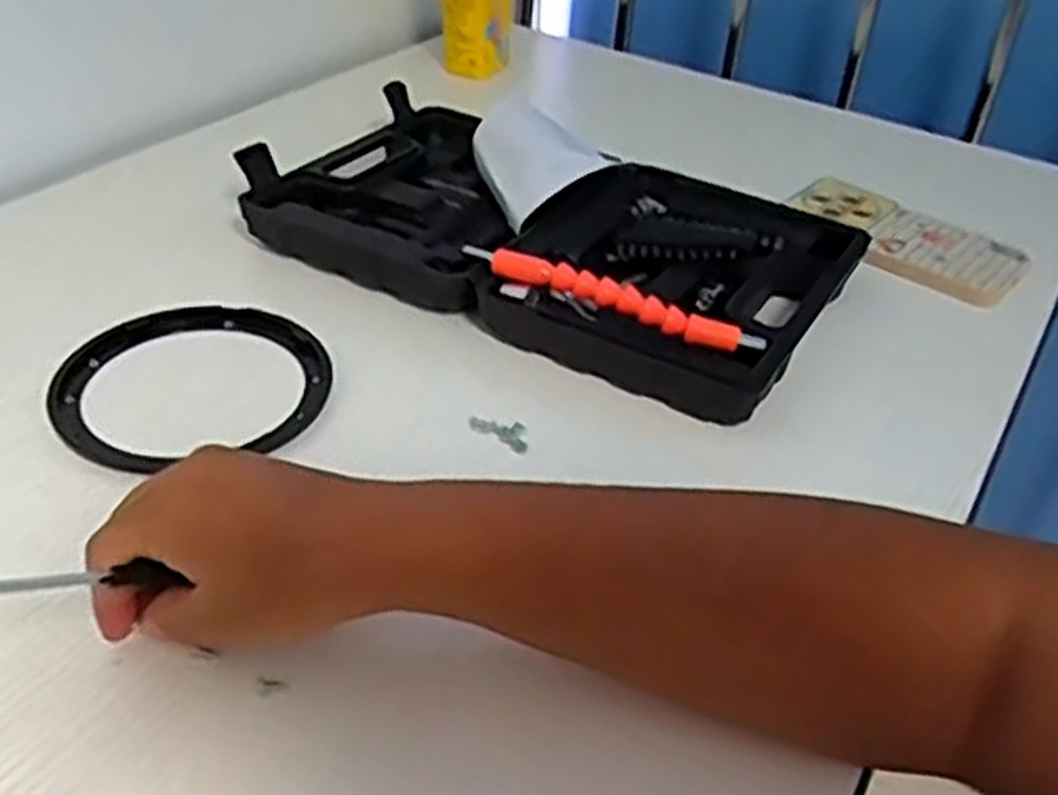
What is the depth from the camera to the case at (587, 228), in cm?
61.9
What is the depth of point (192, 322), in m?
0.509
